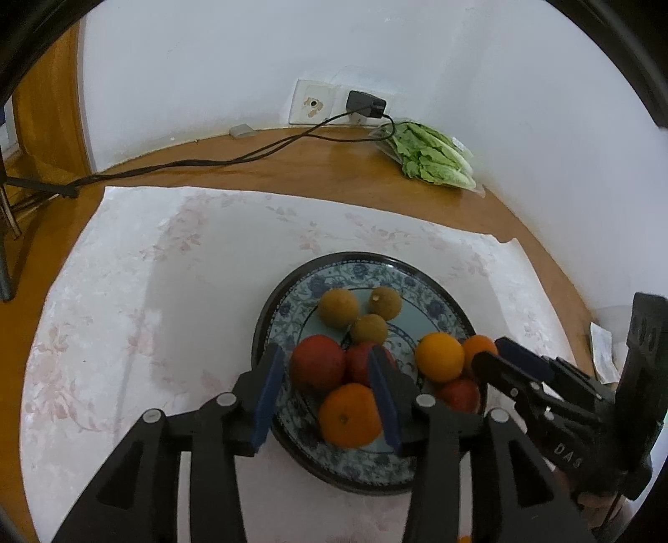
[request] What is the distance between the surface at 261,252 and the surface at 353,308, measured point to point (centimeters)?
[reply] Roughly 8.9 cm in a straight line.
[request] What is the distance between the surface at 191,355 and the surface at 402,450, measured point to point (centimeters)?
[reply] Roughly 13.0 cm in a straight line.
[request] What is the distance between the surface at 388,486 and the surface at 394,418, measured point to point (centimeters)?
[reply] Roughly 7.9 cm in a straight line.
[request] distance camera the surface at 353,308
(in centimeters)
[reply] Depth: 16.4 cm.
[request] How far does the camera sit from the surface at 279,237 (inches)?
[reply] Its depth is about 8.5 in.
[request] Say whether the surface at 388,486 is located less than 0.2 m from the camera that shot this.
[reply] yes
